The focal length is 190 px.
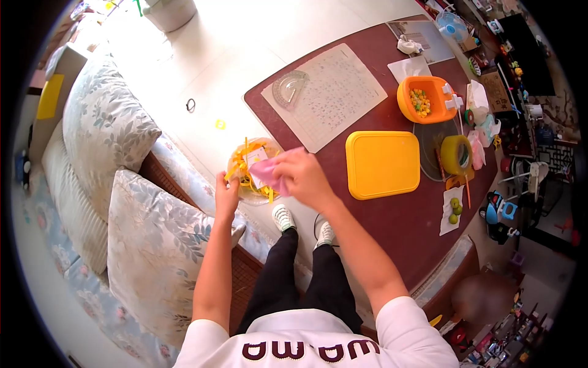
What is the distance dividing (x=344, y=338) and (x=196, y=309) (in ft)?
0.891

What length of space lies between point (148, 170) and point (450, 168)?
1.069 meters

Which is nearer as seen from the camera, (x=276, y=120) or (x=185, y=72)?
(x=276, y=120)

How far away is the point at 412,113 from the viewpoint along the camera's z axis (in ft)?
1.143

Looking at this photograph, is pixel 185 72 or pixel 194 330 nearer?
pixel 194 330

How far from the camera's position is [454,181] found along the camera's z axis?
472 millimetres

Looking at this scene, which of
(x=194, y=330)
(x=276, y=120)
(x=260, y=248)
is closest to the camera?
(x=194, y=330)

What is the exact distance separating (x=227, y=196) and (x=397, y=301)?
392mm

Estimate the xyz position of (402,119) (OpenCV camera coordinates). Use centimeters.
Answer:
(26.8, -17.6, 41.6)

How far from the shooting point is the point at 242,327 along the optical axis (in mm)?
374

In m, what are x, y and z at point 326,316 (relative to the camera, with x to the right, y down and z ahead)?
(0.067, 0.320, 0.384)

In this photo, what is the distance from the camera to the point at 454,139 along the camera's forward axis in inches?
15.56

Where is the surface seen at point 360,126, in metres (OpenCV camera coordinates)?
(0.143, -0.141, 0.407)

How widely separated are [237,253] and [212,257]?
391mm

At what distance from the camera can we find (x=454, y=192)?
47.9 centimetres

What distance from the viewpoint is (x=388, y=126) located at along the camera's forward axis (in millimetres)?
416

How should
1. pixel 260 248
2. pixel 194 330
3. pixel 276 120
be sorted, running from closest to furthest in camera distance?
pixel 194 330 → pixel 276 120 → pixel 260 248

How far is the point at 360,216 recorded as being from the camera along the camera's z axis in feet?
3.585

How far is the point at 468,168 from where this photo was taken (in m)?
0.417

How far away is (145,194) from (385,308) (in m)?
0.694

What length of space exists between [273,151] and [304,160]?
192 millimetres

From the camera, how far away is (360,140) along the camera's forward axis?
391mm

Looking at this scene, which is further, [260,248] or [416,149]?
[260,248]
